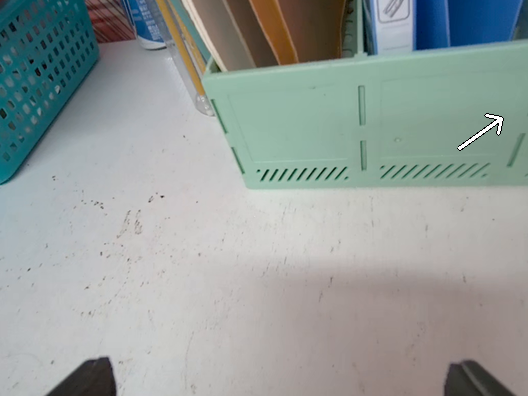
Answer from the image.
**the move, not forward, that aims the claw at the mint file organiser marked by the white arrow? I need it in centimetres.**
right by 10.6, then up by 3.8

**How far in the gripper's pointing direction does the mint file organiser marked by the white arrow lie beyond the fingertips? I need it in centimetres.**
10.8

